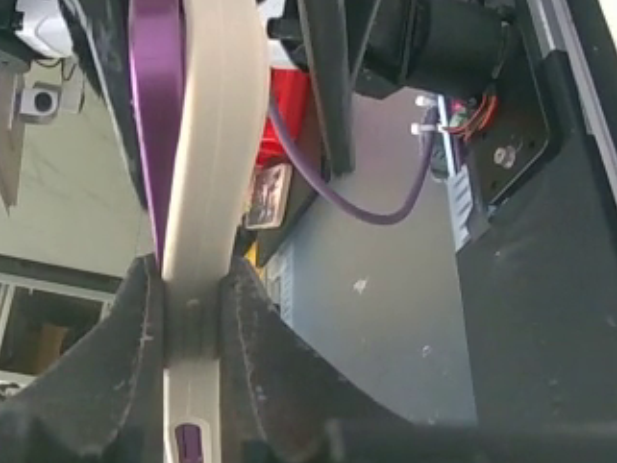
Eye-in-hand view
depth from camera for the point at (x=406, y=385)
544 millimetres
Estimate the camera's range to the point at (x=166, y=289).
120 millimetres
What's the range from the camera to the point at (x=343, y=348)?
671 millimetres
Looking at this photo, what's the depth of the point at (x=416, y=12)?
465 millimetres
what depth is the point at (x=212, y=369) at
125 millimetres
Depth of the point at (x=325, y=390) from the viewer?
84 millimetres
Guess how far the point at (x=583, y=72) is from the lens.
432 millimetres
